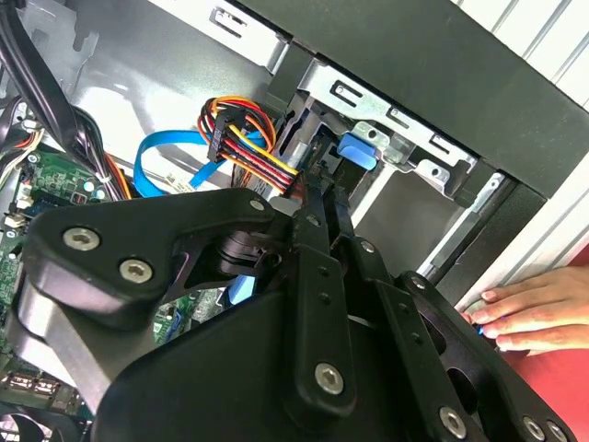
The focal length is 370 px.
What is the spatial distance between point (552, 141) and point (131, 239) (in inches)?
6.35

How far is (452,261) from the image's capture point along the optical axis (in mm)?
171

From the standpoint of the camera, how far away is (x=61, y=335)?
0.069 metres

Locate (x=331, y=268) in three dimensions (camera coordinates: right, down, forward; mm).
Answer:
(10, 13, 97)

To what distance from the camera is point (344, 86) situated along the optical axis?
5.19 inches

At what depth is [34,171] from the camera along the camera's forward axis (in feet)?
0.918

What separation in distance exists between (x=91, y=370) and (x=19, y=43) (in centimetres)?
15.0

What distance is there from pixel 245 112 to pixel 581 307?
40.3 centimetres

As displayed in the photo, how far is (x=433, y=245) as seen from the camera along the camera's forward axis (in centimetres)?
17.9

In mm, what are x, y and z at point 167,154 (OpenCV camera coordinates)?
(-105, -54, 304)

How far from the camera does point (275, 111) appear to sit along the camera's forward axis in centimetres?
13.2

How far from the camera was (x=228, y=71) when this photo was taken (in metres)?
0.283

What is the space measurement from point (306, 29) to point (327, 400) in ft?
0.355

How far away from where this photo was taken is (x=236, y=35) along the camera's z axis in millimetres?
120

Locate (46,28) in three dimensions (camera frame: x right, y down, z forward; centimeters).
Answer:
(-13.9, -10.7, 20.3)

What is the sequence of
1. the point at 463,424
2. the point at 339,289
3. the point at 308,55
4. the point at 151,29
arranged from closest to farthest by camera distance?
the point at 463,424, the point at 339,289, the point at 308,55, the point at 151,29

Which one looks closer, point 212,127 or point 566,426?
point 566,426

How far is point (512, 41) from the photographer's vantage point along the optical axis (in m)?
0.303

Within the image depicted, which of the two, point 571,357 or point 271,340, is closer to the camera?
point 271,340

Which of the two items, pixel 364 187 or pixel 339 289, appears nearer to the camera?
pixel 339 289

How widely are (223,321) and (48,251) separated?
3.5cm

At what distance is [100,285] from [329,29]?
102mm

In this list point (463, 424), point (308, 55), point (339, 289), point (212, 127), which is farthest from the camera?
point (212, 127)
